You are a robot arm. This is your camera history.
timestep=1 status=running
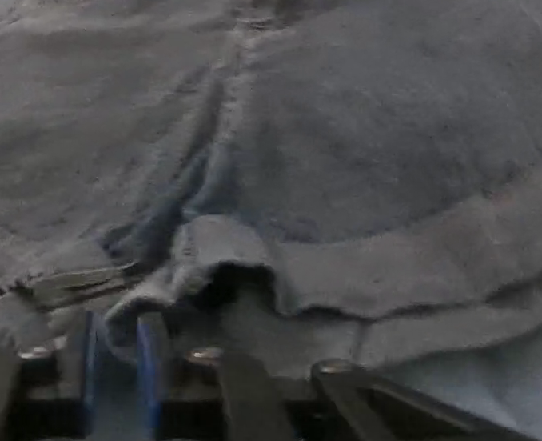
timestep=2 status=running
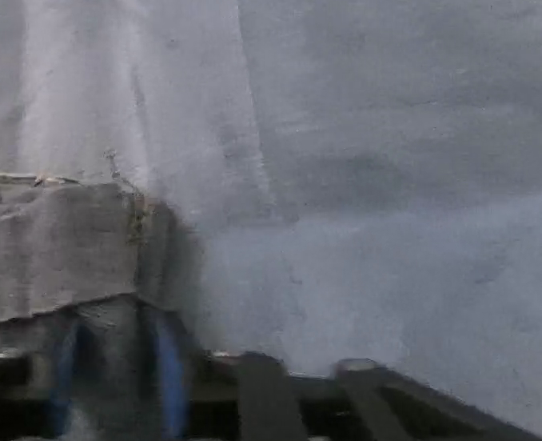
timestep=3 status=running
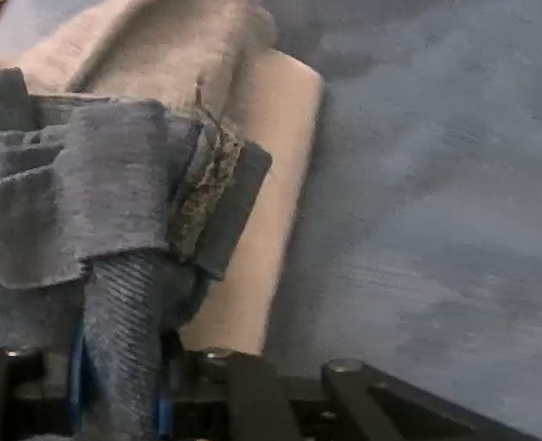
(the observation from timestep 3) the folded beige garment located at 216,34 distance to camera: 21 cm
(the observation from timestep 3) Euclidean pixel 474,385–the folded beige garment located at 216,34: 17 cm
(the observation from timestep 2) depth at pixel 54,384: 9 cm
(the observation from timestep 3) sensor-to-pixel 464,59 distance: 24 cm
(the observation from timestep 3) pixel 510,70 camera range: 24 cm
